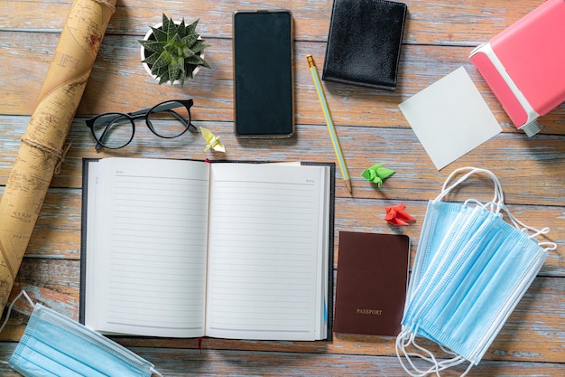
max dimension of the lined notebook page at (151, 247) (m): 0.208
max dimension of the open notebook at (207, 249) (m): 0.302
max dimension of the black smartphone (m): 0.155
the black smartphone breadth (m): 0.072
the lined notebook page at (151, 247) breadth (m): 0.138
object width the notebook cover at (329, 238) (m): 0.313
